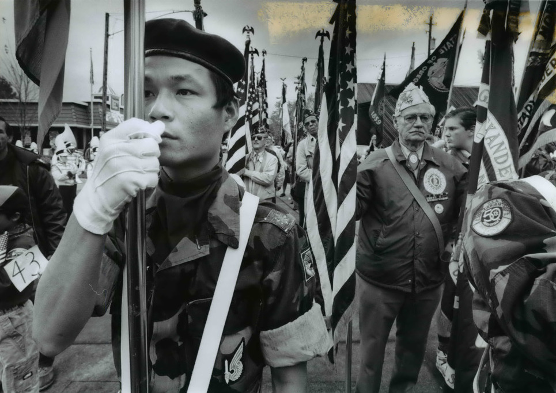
Operator: How far back from the lens is the man wearing cap and glasses at column 306, row 161?
Robot: The man wearing cap and glasses at column 306, row 161 sits about 4.73 meters away.
Operator: Please determine how far apart the white cap at column 411, row 98 and the man wearing cap and glasses at column 306, row 161 are.
Robot: Straight line: 2.41 meters.
